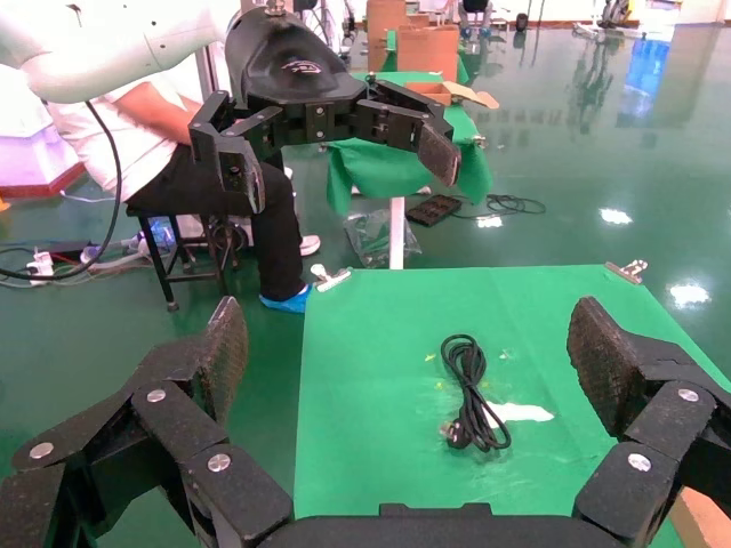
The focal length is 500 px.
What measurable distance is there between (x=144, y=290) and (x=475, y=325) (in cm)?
167.3

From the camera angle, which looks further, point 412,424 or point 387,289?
point 387,289

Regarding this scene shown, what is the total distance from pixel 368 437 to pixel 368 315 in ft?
0.760

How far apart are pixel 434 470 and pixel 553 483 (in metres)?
0.130

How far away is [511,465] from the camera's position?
0.560 meters

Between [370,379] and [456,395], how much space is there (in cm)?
11.6

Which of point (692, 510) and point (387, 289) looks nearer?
point (692, 510)

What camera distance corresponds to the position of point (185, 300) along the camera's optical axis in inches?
77.98

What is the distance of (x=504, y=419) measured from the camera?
61.3 cm

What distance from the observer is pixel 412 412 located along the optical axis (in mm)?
627

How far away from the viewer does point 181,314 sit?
1920 millimetres

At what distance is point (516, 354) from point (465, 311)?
11.6 cm

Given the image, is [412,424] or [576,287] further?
[576,287]

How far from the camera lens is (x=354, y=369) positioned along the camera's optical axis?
688 millimetres

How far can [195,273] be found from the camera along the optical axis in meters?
2.079

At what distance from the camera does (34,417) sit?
153.0cm

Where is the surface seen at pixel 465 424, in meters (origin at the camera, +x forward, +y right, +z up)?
(0.596, 0.120, -0.181)

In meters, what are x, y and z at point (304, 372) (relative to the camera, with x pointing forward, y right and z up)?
(0.682, -0.083, -0.135)

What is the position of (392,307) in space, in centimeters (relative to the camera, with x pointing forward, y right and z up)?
(80.0, 4.3, -5.4)

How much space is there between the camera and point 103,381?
164.9cm

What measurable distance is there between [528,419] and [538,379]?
75 mm
